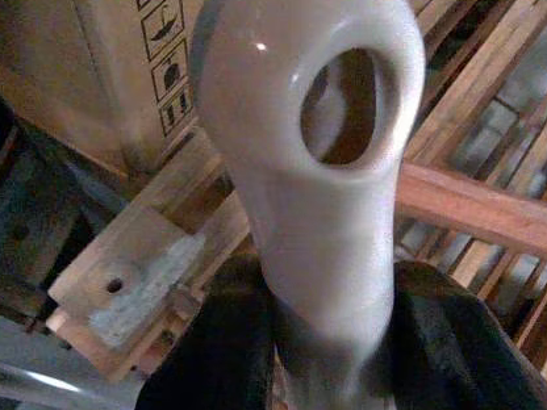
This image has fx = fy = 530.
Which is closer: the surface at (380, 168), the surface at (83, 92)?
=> The surface at (380, 168).
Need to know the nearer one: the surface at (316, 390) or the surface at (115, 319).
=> The surface at (316, 390).
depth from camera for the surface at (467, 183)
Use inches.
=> ~7.9 inches.
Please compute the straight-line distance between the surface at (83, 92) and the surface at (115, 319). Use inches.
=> ~3.2 inches.
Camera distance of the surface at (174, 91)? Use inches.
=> ~8.1 inches.
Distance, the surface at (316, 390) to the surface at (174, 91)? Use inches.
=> ~5.9 inches.
